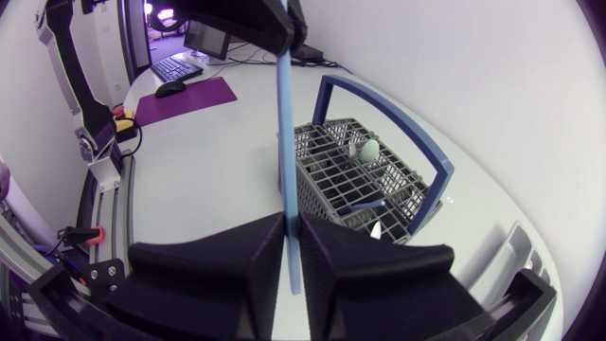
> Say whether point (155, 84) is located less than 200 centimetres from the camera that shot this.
Yes
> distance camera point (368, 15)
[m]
The camera is 0.709 metres from point (368, 15).
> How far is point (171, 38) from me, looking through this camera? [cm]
The depth is 399.2 centimetres.
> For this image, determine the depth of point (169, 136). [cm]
48.8 centimetres or so.
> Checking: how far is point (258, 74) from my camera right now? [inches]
Close to 32.7 inches.
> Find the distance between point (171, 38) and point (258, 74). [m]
About 4.960 metres apart.
